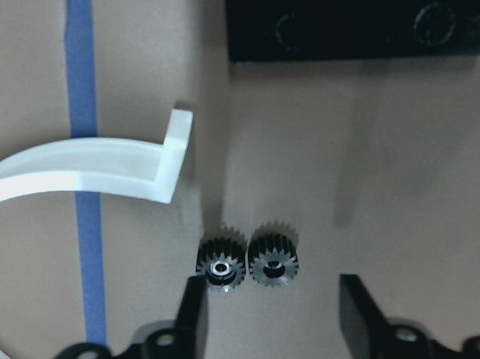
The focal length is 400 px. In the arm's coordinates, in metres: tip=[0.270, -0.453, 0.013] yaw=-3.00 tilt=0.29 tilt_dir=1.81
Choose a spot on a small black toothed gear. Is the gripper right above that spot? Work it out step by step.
Small black toothed gear: at (272, 253)
Going straight down, the gripper lands at: (269, 272)
Error right in the image ≈ 0.001 m
Error up in the image ≈ 0.011 m
Image right, in the arm's axes = (cos(yaw), sin(yaw)) = (cos(-3.00), sin(-3.00)) = (-0.990, -0.141)
Image up, in the arm's axes = (-sin(yaw), cos(yaw)) = (0.141, -0.990)
Move = error right · image right + error up · image up = 0.001 · (-0.990, -0.141) + 0.011 · (0.141, -0.990) = (0.001, -0.011) m
Goal = tip + move = (0.270, -0.453) + (0.001, -0.011) = (0.271, -0.464) m
Length of the move = √(0.001² + (-0.011)²) = 0.011 m
Lined up (within 0.02 m)? 0.011 < 0.02, so yes
